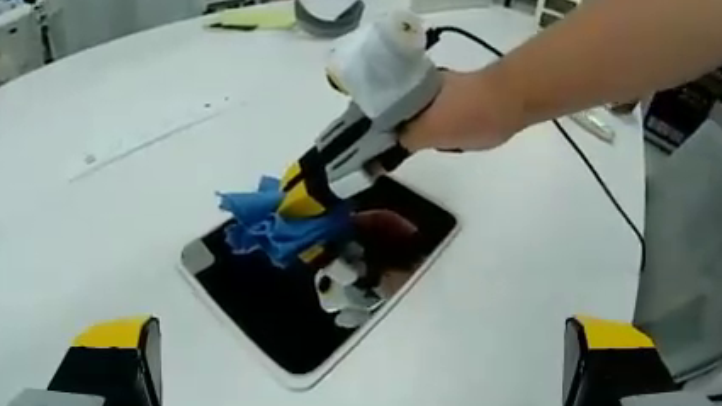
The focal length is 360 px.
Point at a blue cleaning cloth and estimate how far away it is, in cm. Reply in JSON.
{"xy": [259, 228], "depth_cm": 30.8}
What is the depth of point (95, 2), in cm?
74.6
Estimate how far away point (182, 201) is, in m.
0.35
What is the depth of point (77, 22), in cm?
72.1
